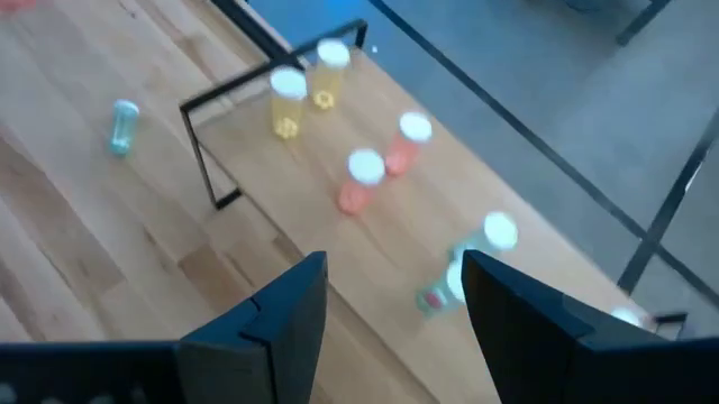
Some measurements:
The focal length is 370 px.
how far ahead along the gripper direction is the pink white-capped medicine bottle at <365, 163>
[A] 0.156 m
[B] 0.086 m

[A]

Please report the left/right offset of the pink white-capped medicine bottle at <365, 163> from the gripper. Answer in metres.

0.012 m left.

